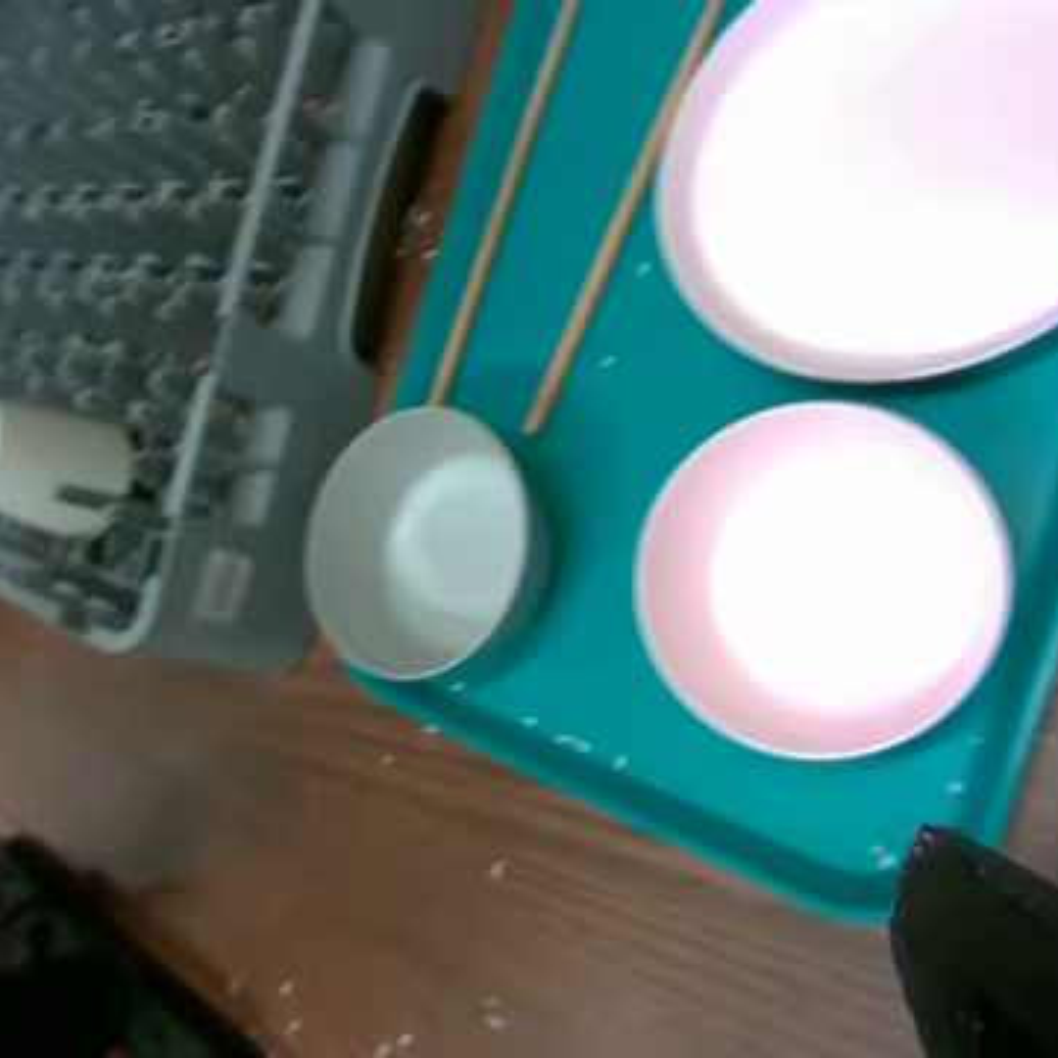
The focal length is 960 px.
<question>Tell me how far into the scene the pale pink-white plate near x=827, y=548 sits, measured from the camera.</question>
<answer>0.341 m.</answer>
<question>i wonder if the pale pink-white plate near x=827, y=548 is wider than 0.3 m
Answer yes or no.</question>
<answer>No.</answer>
